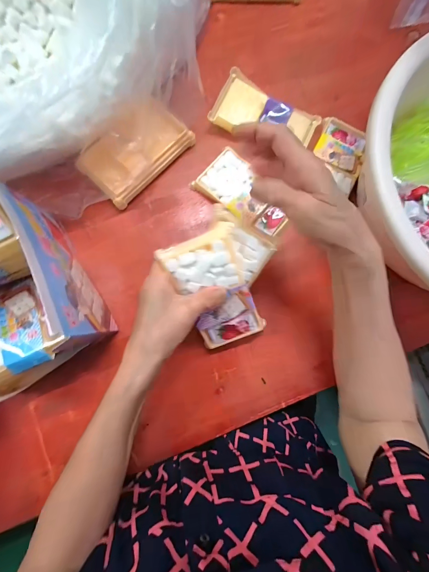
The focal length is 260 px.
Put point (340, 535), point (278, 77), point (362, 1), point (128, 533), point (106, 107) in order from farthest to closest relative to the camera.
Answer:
point (362, 1) → point (278, 77) → point (106, 107) → point (128, 533) → point (340, 535)

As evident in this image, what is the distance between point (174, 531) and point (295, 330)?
0.231 metres

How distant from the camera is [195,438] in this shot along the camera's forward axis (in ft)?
1.042

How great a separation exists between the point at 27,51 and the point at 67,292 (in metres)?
0.260

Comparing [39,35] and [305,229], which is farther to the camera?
[39,35]

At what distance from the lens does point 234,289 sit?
0.884 feet

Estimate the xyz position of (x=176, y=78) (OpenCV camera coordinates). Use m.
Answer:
(-0.046, -0.248, 0.312)

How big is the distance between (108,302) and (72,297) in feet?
0.319

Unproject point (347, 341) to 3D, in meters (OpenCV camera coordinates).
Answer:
(0.135, 0.056, 0.264)

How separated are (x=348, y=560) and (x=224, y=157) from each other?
40.7 centimetres

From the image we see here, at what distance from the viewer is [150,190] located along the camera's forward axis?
349mm

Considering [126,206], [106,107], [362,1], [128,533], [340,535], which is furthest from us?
[362,1]

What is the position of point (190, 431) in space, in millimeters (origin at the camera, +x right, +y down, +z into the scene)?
(-30, 179, 319)

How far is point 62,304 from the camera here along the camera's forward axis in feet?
0.685

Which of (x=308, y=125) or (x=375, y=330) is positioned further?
(x=308, y=125)

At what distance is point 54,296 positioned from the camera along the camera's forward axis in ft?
0.657

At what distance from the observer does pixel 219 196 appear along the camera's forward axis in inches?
13.39

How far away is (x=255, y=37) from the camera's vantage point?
1.223ft

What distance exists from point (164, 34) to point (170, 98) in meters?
0.057

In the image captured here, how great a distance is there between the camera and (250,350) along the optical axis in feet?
1.096

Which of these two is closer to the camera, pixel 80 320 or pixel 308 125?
pixel 80 320

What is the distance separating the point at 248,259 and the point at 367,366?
0.156 metres

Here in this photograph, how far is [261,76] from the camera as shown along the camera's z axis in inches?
14.91
